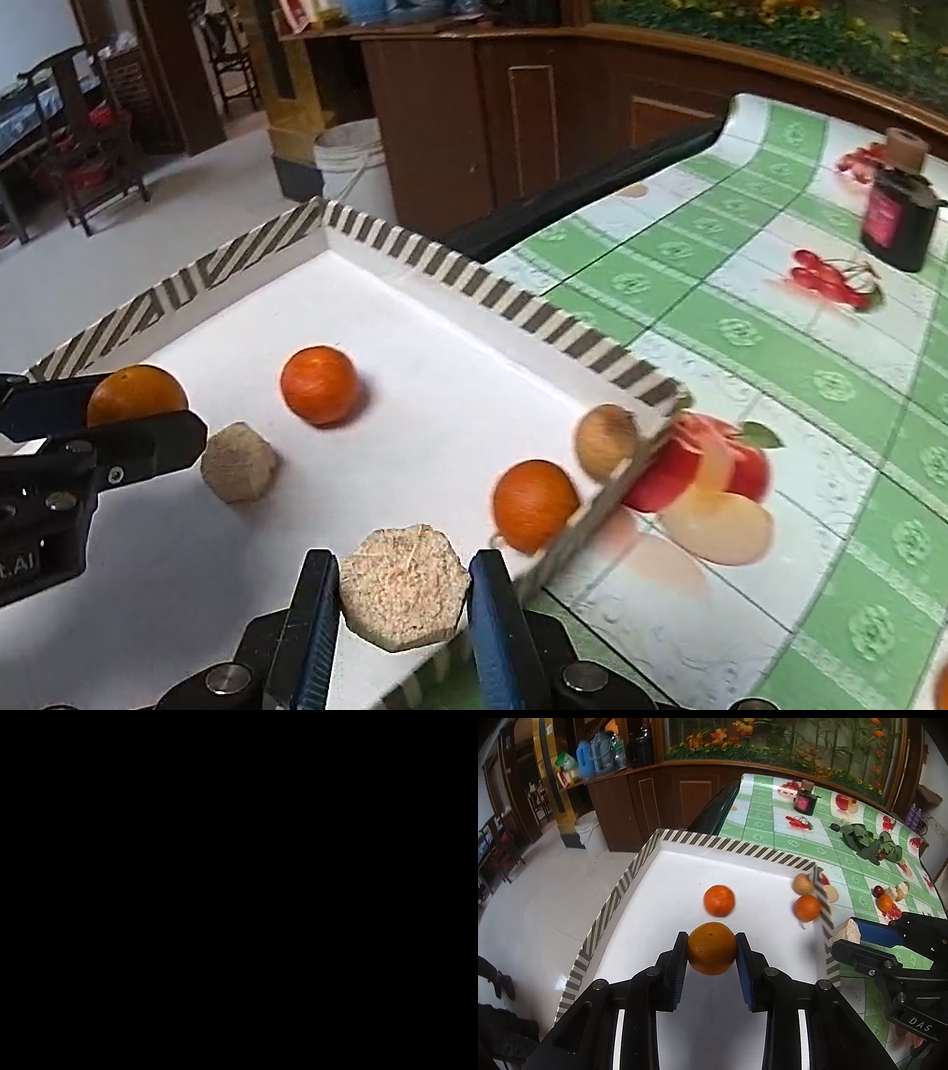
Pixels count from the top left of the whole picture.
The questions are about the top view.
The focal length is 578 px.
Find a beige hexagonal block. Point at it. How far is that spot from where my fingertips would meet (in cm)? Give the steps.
Where the fingertips would meet: at (397, 583), depth ≈ 12.9 cm
Beige hexagonal block: at (405, 597), depth ≈ 11.1 cm
Ahead = object depth - fingertip depth = 11.1 - 12.9 = -1.8 cm
Right of the fingertips ≈ 0.2 cm
Down from the fingertips ≈ -0.2 cm
Total distance = √(ahead² + right² + down²) = √((-1.8)² + 0.2² + (-0.2)²) = 1.8 cm
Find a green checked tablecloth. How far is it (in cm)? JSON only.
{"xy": [810, 413], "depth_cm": 21.0}
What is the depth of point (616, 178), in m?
0.372
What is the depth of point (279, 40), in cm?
169.4
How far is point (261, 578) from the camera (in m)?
0.199
